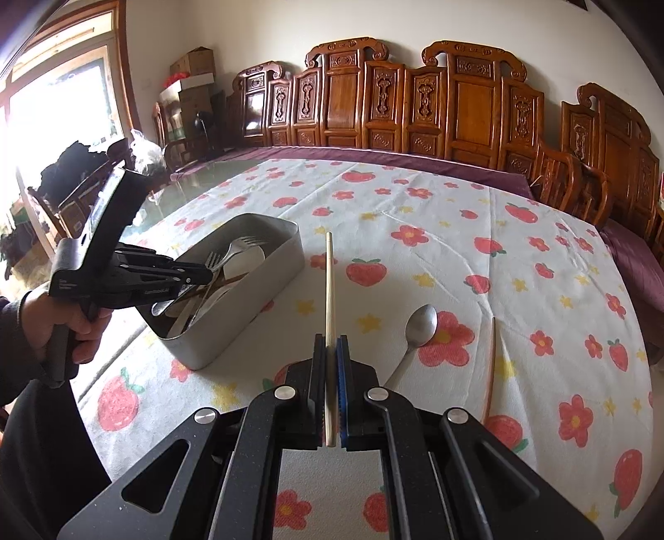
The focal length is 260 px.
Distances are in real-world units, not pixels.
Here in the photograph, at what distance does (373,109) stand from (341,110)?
0.191 m

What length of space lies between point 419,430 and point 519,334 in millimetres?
236

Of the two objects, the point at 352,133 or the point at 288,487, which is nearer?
the point at 288,487

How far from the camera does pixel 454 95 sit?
0.858m

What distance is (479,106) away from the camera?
2.688 feet

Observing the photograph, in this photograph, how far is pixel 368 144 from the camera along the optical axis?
121.0 cm

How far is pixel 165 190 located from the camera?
767mm

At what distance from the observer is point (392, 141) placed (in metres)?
1.133

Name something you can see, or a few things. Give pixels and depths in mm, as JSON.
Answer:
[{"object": "flowered cloth", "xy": [415, 266], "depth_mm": 313}, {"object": "spoon", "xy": [419, 328], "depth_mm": 232}, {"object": "chopstick", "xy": [491, 366], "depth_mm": 197}, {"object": "metal tray", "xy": [266, 283], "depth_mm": 271}]

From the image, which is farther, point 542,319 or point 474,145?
point 474,145

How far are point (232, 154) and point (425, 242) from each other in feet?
5.344

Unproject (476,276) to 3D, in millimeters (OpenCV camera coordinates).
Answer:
(185, -5, 288)

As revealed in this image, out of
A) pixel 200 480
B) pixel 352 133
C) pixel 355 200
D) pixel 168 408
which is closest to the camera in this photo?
pixel 200 480

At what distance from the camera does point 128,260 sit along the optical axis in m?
0.197

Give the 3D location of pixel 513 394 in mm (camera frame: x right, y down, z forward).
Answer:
(165, 103, 170)

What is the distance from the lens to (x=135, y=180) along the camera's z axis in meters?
0.134

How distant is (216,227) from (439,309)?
411 millimetres

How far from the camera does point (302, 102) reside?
127.7 cm
